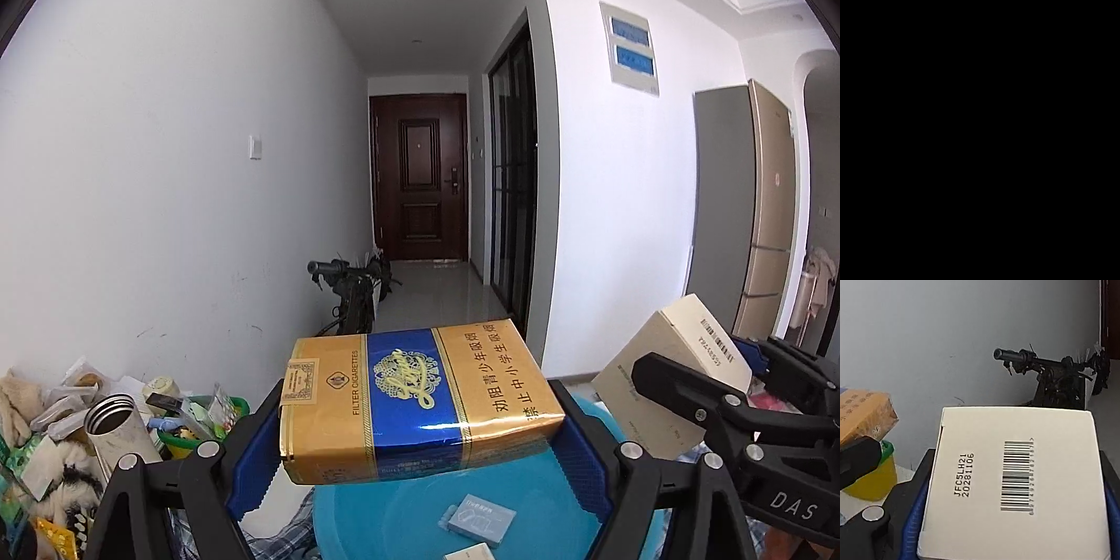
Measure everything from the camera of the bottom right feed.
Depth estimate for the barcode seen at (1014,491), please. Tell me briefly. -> The z-distance from the camera to the barcode seen at (1014,491) is 3 inches.
